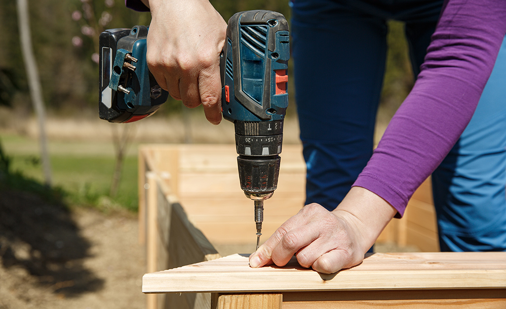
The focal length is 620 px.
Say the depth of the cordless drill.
0.605 m
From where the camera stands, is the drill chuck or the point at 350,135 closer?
The drill chuck
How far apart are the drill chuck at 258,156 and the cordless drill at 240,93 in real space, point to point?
0.064 m
